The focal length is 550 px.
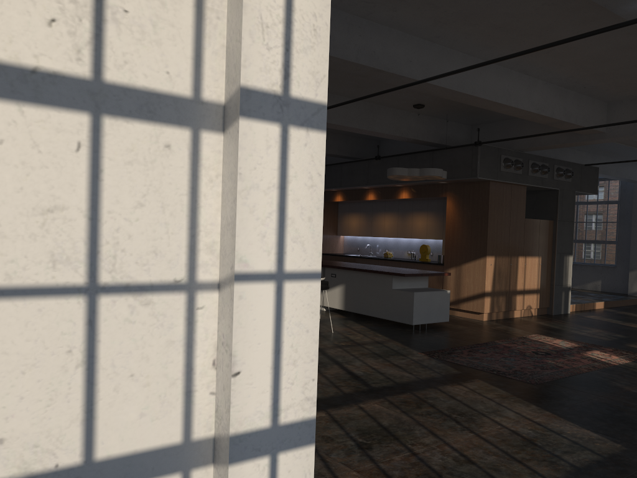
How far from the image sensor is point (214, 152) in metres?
2.16

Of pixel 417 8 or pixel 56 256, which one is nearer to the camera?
pixel 56 256

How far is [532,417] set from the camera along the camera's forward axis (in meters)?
4.96

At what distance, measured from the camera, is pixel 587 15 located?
5.77 metres

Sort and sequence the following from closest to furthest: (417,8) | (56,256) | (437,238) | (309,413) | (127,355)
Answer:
(56,256) < (127,355) < (309,413) < (417,8) < (437,238)

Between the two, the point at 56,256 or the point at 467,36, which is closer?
the point at 56,256

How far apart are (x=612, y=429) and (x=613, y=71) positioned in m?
5.14

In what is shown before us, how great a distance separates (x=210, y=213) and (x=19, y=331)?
77cm

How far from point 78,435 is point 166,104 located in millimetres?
1219

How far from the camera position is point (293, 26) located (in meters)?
2.20

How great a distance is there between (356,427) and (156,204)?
3.08m

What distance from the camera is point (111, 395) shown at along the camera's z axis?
197 centimetres

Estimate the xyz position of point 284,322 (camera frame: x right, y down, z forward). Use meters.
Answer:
(-0.23, 0.29, 2.24)

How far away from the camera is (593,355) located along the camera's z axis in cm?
770

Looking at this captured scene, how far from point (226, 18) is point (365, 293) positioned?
825 centimetres

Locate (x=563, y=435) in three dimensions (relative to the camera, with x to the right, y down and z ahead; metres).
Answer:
(1.82, 1.51, 4.51)

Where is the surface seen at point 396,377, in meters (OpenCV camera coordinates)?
(0.61, 1.42, 6.18)

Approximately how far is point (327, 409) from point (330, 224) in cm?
1041

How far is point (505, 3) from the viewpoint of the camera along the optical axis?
556 cm

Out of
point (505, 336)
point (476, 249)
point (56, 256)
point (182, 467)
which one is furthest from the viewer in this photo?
point (476, 249)

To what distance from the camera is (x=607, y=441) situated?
442cm

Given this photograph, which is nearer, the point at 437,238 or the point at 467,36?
the point at 467,36

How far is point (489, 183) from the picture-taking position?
10.6 meters
